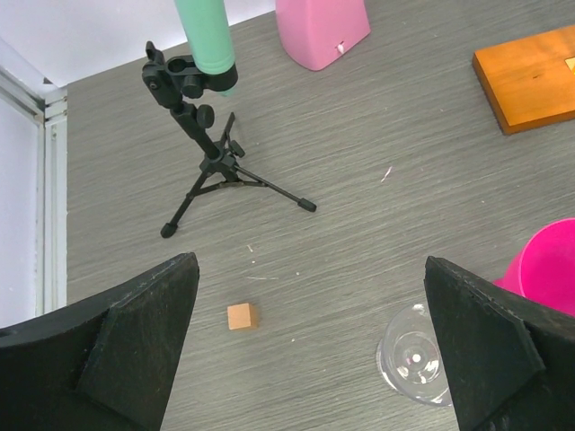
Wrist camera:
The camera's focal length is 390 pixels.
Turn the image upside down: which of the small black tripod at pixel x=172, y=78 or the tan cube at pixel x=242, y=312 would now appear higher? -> the tan cube
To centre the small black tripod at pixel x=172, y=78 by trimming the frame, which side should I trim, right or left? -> right
